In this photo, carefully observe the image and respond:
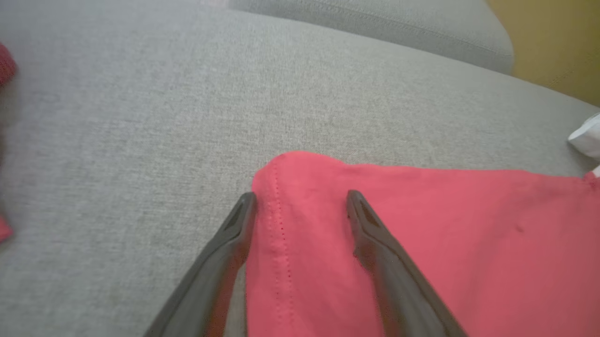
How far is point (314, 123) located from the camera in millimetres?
143

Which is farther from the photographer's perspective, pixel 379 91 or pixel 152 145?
pixel 379 91

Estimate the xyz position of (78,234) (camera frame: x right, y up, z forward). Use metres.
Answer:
(-0.089, -0.022, 0.088)

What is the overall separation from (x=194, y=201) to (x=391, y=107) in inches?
5.71

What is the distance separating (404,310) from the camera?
0.190ft

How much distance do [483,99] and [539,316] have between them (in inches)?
7.18

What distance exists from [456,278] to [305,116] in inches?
4.64

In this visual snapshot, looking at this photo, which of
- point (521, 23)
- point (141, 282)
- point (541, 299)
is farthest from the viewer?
point (521, 23)

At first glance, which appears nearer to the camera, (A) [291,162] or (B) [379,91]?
(A) [291,162]

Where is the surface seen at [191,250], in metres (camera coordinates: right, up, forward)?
(-0.045, -0.030, 0.094)

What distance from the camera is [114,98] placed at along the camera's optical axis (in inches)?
4.86

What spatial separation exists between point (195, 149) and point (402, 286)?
0.108 m

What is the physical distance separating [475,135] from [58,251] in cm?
25.2

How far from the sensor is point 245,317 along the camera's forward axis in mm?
87

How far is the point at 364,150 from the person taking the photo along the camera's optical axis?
0.140 m

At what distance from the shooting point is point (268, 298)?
0.280ft

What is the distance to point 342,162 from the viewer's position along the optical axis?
0.123m

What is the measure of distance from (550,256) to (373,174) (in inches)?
4.51

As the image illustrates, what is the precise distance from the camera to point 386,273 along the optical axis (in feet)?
0.223

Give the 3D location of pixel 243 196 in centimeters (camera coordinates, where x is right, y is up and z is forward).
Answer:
(-2.4, -0.8, 9.8)

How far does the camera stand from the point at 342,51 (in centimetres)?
20.1

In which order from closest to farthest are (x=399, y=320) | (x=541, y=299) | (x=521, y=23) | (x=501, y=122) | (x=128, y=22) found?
(x=399, y=320), (x=541, y=299), (x=128, y=22), (x=501, y=122), (x=521, y=23)

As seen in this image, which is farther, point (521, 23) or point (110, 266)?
point (521, 23)
